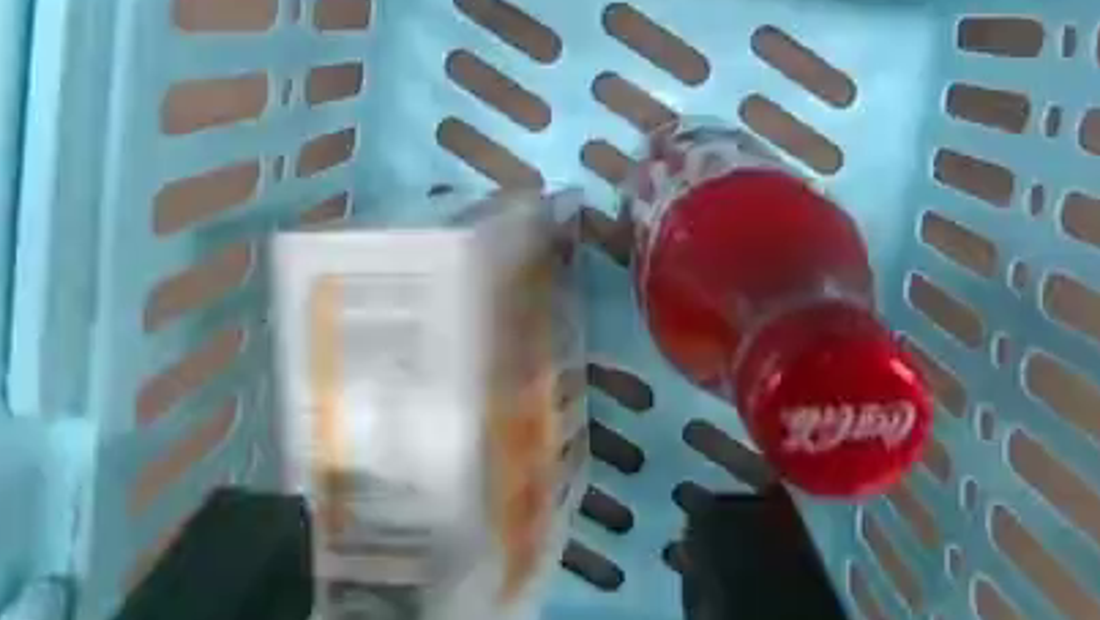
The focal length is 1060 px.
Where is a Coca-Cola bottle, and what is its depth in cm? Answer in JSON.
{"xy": [754, 271], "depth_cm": 19.4}
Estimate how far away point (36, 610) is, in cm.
17.7
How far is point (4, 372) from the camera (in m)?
0.168
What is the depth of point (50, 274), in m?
0.166
